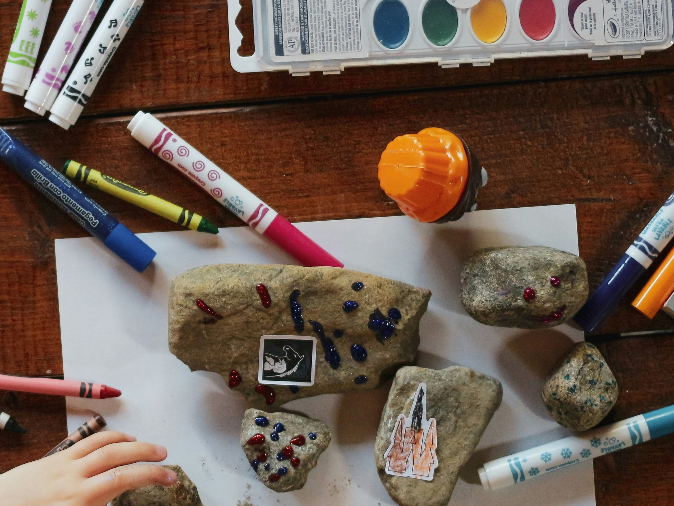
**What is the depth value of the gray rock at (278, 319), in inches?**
23.5 inches

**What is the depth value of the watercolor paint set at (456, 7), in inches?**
23.8 inches

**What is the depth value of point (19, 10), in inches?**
24.4 inches

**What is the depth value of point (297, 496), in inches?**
24.5 inches

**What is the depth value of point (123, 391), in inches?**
24.6 inches

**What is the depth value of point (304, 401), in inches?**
24.5 inches

